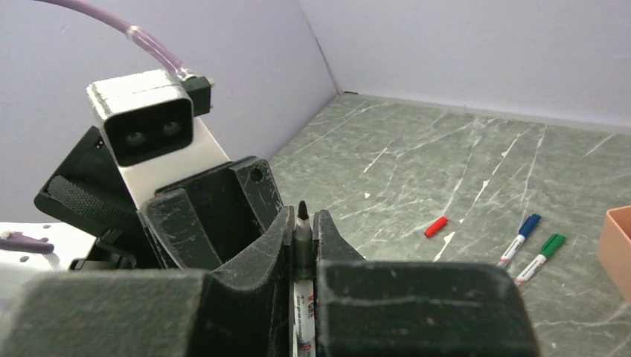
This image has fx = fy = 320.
Checking: how far is the green cap at (555, 242) from my camera right now? Answer in mm. Leave out the unit.
420
In the approach direction, what's the distance between the fingertips and the red cap at (441, 222)? Answer in mm. Leave out the unit.
193
For the next grasp on the green cap at (555, 242), shift left or shift right?
right
left or right of the gripper, the red cap at (441, 222)?
right
